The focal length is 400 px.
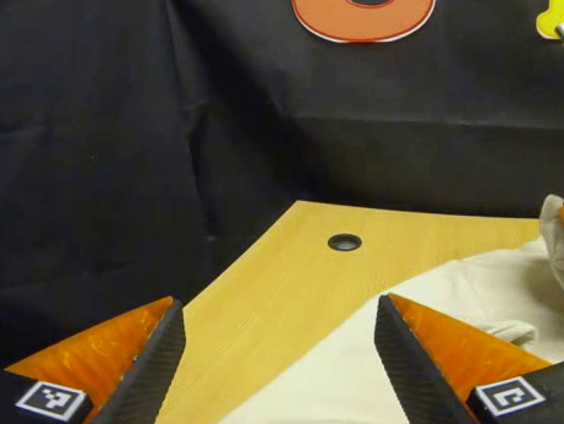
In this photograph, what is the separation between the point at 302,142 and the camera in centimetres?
72.9

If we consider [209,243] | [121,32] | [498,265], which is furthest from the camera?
[209,243]

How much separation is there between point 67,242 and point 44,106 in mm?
290

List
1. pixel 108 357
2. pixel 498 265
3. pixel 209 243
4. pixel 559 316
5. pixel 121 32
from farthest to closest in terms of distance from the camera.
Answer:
pixel 209 243, pixel 121 32, pixel 498 265, pixel 559 316, pixel 108 357

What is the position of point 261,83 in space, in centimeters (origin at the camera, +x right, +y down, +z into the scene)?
(-3.9, -26.4, 67.9)

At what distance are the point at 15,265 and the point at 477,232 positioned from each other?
816 mm

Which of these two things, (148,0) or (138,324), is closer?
(138,324)

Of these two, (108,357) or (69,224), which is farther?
(69,224)

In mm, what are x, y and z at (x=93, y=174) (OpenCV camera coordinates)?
(-347, -66, 660)

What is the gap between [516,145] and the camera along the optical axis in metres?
0.56

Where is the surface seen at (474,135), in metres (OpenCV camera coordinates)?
(0.320, -0.132, 0.582)

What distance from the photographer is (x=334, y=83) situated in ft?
2.11

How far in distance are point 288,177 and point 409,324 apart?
672 millimetres

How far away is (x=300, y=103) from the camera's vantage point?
27.16 inches

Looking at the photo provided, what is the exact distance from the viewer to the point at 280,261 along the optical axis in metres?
0.55

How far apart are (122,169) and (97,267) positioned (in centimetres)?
23.4

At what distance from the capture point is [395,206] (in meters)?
0.71

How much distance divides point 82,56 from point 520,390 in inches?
28.56

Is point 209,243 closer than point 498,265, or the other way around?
point 498,265

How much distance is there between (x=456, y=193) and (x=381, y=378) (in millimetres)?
437

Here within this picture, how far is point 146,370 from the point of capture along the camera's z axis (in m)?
0.10

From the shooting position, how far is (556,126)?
511 millimetres

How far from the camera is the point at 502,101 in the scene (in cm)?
53.4
